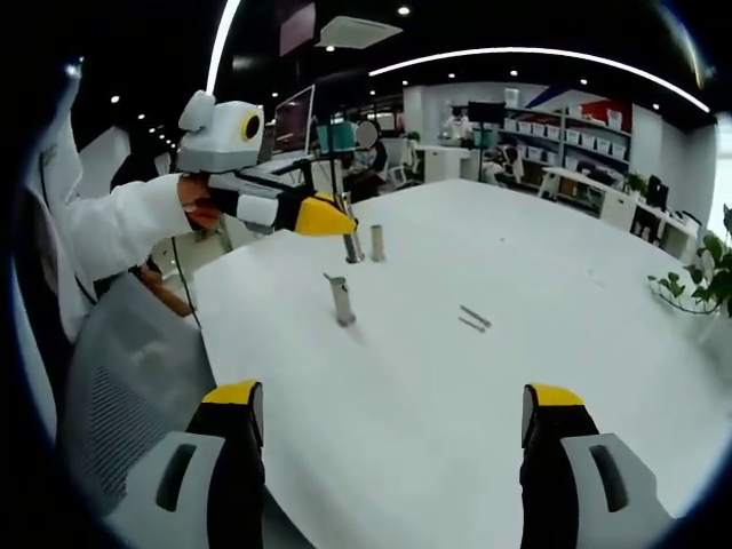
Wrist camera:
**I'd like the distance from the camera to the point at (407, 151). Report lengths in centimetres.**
The point at (407, 151) sits about 309.7 cm away.

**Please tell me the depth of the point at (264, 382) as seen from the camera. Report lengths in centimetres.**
Depth: 23.5 cm.

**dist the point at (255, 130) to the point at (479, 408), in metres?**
Estimated: 0.335 m.

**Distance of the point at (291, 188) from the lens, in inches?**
Estimated at 8.2 in.

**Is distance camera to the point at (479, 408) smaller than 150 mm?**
no

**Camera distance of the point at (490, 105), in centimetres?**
Around 280.6 cm.

